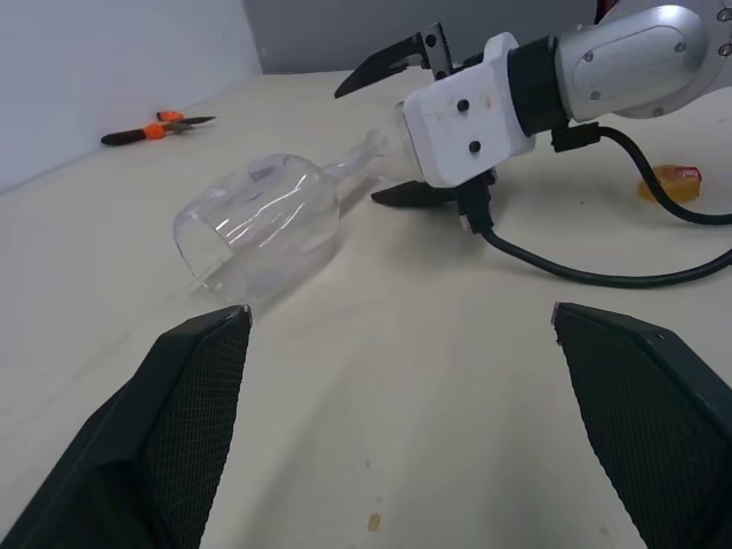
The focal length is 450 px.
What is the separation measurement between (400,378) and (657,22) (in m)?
0.194

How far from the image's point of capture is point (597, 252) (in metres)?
0.254

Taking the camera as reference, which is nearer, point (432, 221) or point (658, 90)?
point (658, 90)

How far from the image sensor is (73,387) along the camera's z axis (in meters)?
0.244

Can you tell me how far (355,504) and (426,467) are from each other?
3.0 centimetres

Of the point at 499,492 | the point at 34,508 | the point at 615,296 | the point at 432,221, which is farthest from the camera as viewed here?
the point at 432,221

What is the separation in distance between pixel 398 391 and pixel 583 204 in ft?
0.609

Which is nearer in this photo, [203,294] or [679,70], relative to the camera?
[679,70]

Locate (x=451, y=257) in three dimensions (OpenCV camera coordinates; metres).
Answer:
(0.052, -0.011, 0.276)

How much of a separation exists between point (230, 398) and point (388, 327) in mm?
153

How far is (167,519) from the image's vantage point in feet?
0.208

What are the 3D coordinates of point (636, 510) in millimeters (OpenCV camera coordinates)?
(45, 39, 74)

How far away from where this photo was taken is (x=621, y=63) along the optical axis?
204mm

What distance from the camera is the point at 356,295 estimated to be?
0.265m

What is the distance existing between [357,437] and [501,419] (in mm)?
59

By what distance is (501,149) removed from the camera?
0.215 metres

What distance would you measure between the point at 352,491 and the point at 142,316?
0.626 ft

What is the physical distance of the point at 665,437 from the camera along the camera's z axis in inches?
2.65

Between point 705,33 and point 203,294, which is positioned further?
point 203,294

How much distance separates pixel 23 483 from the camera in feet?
0.657

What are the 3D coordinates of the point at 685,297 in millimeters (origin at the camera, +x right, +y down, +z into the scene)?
(155, 11, 216)

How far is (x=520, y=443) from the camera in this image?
170 mm

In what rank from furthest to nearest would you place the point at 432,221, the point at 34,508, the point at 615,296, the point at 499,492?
1. the point at 432,221
2. the point at 615,296
3. the point at 499,492
4. the point at 34,508
